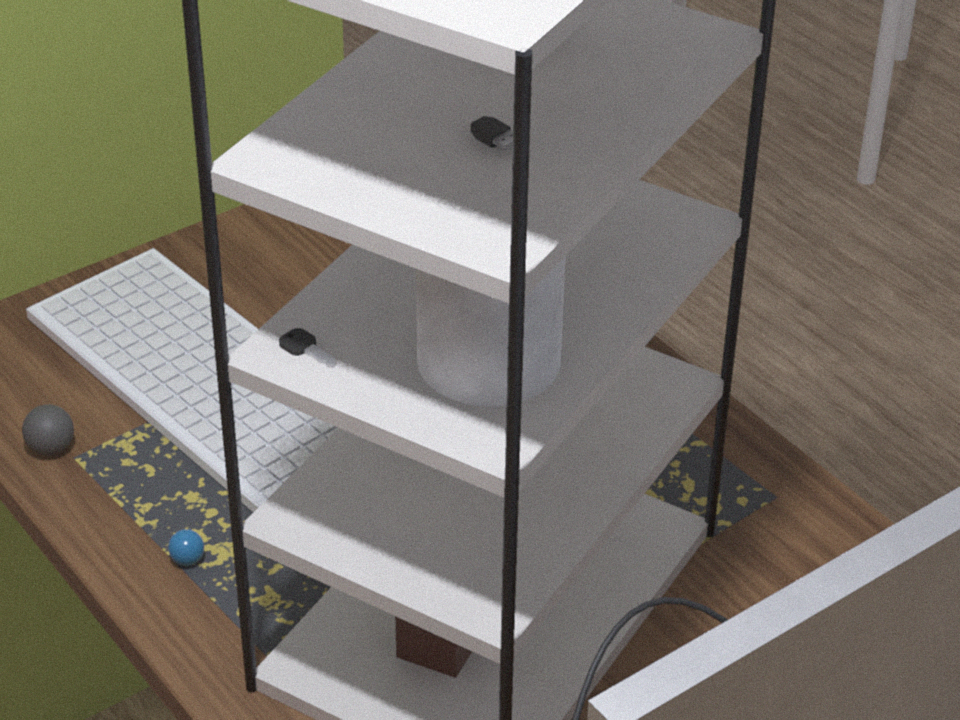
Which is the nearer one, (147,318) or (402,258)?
(402,258)

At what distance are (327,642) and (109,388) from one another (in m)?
0.345

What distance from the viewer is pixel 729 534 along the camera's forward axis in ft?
5.054

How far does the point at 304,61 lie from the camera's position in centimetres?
198.8

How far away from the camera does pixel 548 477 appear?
136.0cm

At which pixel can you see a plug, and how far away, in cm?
[492,132], 115.6 cm

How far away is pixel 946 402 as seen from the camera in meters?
2.745

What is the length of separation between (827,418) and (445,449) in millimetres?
1619

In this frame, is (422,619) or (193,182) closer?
(422,619)

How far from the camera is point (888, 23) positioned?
2.961 metres

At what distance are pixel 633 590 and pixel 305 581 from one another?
0.239m

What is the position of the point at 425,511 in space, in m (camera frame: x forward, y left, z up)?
(1.334, 0.036, -0.099)

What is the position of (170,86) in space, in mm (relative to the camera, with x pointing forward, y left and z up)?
(1904, 288, 254)

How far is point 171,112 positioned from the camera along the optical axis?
1.921 metres

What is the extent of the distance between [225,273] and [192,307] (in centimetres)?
7.2

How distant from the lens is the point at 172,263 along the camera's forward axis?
176.9 centimetres

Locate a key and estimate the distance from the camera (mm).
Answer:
(304, 345), 1238 mm

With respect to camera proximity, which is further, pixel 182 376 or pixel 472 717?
pixel 182 376

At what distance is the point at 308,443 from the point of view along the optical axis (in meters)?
1.592
